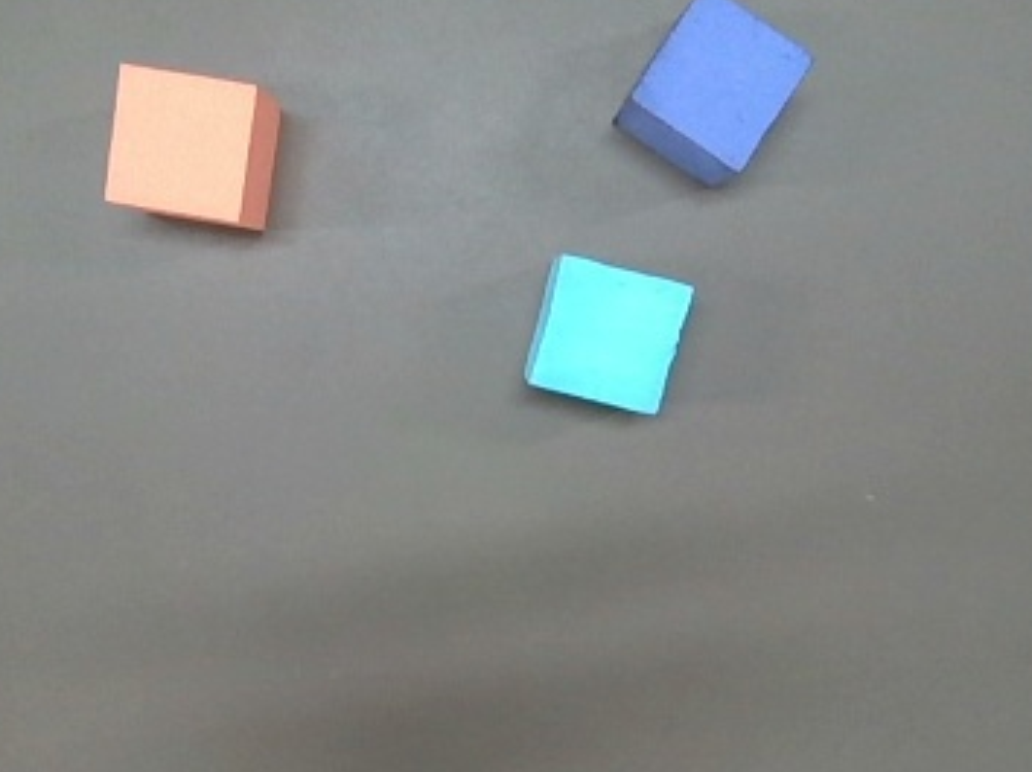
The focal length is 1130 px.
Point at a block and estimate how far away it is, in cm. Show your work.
Position in the image: (724, 74)
Edge pixels: (668, 158), (762, 17)
Apparent size = sqrt((762 - 668)^2 + (158 - 17)^2) = 169 px
Physical size ≈ 7.1 cm
Distance from the camera = focal length * physical size / apparent size = 1130 * 7.1 / 169 = 47.5 cm
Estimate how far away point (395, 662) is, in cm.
58.3
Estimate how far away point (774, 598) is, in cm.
58.0
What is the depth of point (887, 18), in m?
0.54
